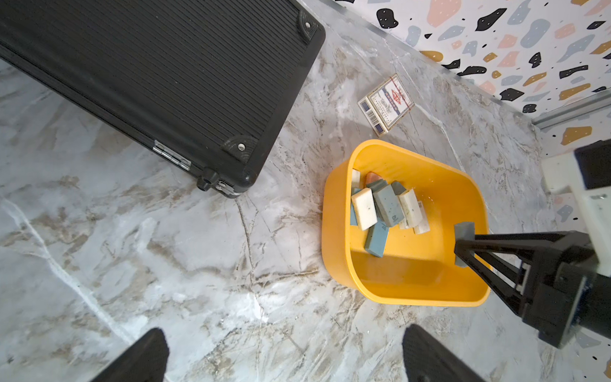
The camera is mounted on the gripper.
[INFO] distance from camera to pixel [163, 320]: 0.202m
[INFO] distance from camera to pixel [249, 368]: 0.229m
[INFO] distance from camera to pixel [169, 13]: 0.198m
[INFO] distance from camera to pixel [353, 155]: 0.260m
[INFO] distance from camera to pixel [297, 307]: 0.265m
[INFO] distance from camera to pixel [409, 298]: 0.266m
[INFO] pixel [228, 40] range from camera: 0.219m
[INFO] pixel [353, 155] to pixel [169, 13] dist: 0.201m
